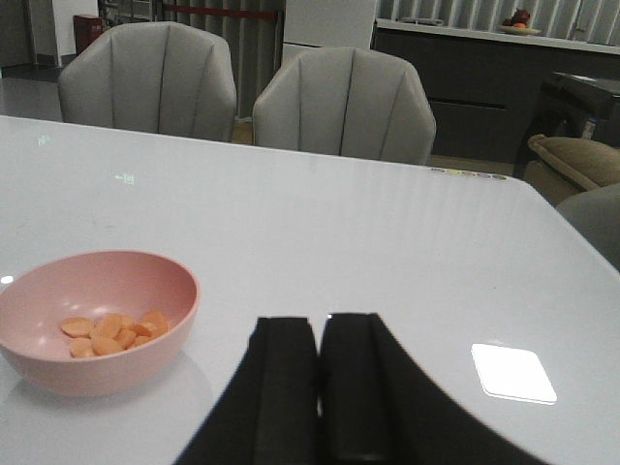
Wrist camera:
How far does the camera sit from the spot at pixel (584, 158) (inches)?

About 49.8 inches

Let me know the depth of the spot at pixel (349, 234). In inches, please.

About 23.4 inches

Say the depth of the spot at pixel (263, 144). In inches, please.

About 47.1 inches

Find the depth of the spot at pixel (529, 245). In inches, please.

About 24.3 inches

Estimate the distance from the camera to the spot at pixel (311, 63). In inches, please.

About 48.2 inches

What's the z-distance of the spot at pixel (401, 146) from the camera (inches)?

About 46.4 inches

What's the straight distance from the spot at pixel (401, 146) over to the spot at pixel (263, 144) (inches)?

About 13.5 inches

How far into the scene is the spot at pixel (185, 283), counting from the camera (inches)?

About 14.9 inches

